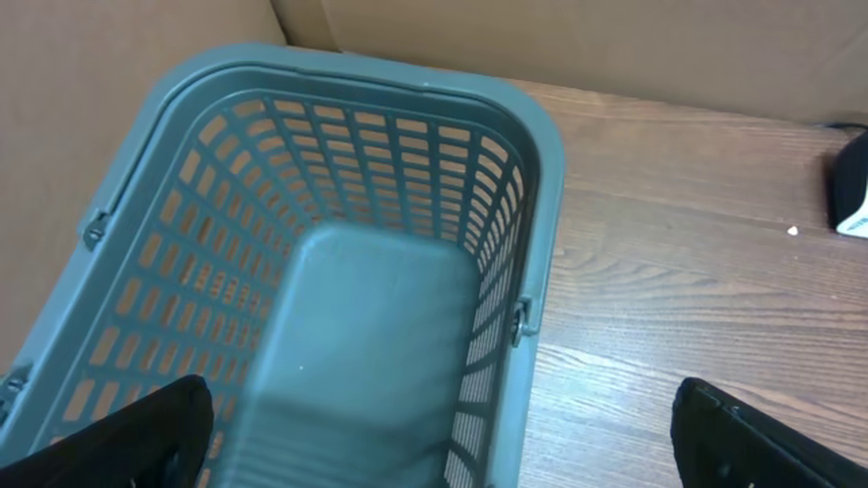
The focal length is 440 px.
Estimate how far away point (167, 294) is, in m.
0.339
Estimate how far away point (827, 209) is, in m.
0.559
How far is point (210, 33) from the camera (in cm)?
57.8
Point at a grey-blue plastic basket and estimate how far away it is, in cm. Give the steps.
Position in the image: (528, 176)
Endpoints: (73, 252), (544, 293)
Size in the image = √((544 - 73)² + (293 - 252)²) = 473 px
True size ≈ 27.6 cm
Distance = focal length · true size / size in the image = 440 · 27.6 / 473 = 25.7 cm
